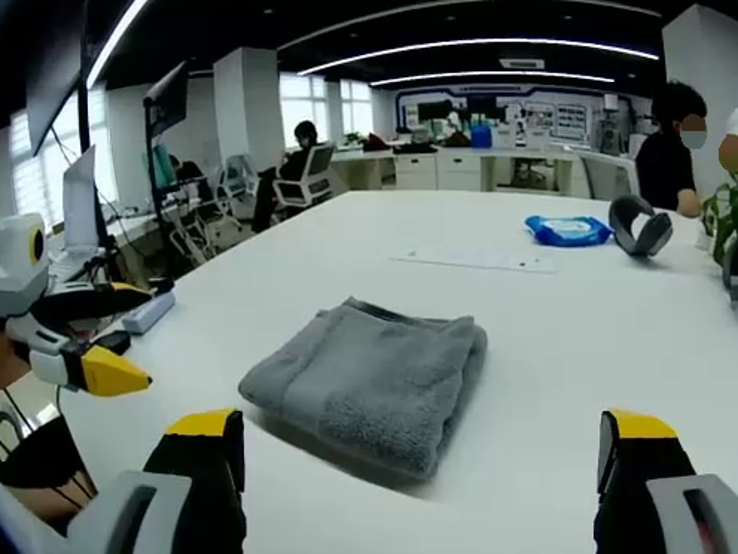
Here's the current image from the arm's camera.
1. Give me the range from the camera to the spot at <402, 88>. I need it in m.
6.013 metres.
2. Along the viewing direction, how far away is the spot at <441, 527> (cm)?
15.8 centimetres.
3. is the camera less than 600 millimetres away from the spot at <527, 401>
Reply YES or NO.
YES.
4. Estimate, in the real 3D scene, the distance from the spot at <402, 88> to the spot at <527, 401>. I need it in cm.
718.6 centimetres.
